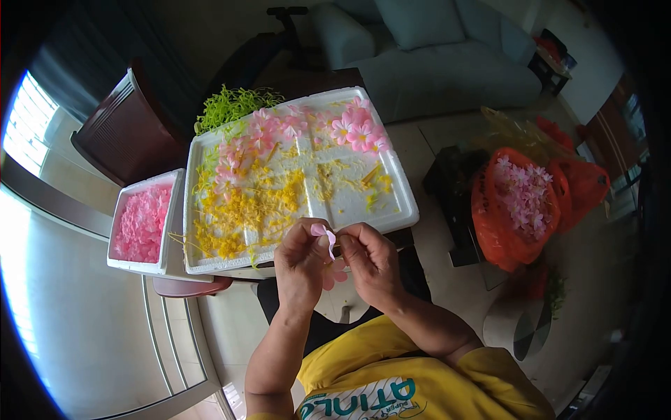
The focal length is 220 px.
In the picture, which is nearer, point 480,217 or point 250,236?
point 250,236

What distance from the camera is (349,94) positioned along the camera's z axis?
1.316ft

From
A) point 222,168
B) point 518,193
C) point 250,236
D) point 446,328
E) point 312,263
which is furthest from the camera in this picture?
point 518,193

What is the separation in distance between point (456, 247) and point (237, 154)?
102.5 centimetres

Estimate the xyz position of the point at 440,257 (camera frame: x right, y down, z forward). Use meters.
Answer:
(0.588, 0.238, 1.000)

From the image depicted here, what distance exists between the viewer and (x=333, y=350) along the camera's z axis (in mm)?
388

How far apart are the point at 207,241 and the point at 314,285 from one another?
229 millimetres

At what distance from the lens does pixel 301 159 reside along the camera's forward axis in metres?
0.363

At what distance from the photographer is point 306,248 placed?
0.243m

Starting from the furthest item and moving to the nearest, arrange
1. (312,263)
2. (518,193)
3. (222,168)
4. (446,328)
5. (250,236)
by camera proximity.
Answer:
(518,193) → (222,168) → (250,236) → (446,328) → (312,263)

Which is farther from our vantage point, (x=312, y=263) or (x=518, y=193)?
(x=518, y=193)

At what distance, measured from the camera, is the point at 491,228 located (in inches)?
17.98

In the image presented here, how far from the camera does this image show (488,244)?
1.627 feet

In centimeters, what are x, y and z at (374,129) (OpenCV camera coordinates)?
(8.2, -14.5, 35.5)

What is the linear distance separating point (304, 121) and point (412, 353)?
0.475 metres

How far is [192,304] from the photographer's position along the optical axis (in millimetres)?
985

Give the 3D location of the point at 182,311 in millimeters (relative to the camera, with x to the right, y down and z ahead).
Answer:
(-822, 566, 921)

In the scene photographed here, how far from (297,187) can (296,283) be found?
178 mm

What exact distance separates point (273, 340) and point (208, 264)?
0.168 metres

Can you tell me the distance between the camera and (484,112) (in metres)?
0.710

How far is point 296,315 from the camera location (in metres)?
0.224

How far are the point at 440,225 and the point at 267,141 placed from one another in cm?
92.5
